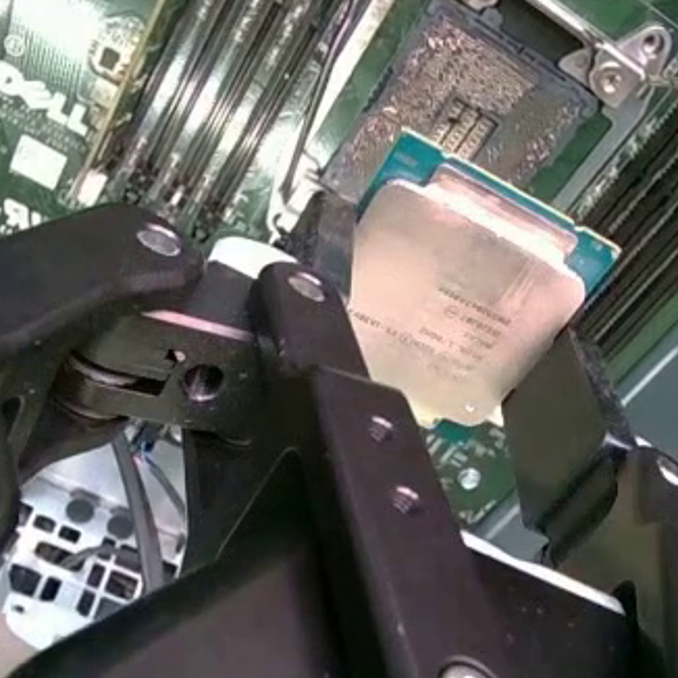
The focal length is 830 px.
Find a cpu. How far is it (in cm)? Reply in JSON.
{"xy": [468, 292], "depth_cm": 14.6}
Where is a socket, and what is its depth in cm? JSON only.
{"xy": [500, 86], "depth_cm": 21.3}
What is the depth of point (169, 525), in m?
0.325
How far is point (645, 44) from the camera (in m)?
0.208
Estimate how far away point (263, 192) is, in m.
0.232
